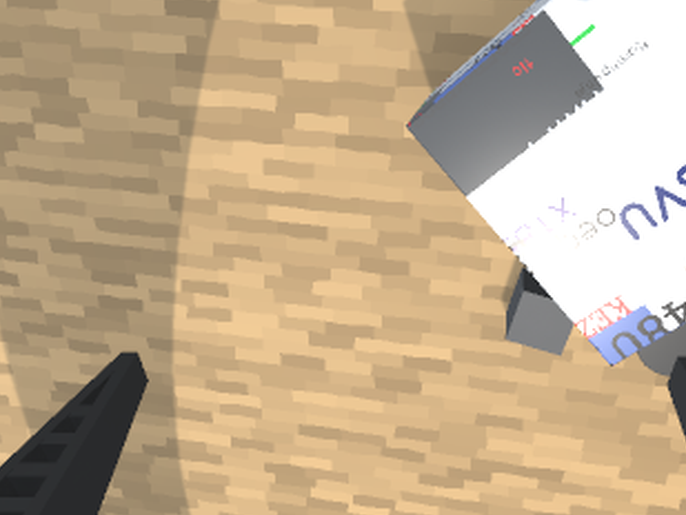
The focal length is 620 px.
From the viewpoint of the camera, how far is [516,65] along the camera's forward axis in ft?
0.677

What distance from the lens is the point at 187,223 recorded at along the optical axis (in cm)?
36.4

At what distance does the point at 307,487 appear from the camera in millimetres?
422

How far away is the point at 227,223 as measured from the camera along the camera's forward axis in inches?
14.08

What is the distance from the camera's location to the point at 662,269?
22.0cm

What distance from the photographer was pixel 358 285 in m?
0.352

